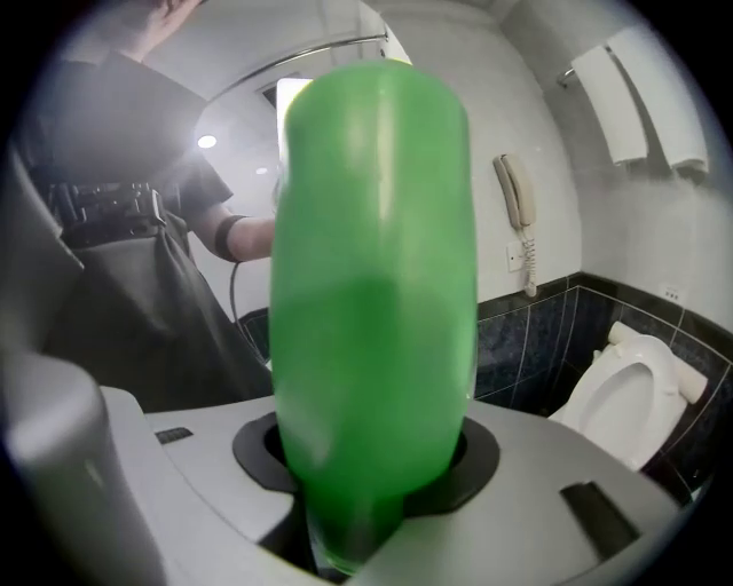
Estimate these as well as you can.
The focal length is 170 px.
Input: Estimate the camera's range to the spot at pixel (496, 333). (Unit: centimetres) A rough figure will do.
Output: approximately 53 centimetres
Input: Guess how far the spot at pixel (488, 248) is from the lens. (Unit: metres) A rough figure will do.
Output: approximately 0.45 metres
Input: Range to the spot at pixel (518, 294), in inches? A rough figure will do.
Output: approximately 19 inches
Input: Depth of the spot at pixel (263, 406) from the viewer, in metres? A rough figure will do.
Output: approximately 0.06 metres
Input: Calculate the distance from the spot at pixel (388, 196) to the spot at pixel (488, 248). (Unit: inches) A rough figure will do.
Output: approximately 22 inches
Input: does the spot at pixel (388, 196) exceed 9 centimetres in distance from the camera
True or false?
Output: false
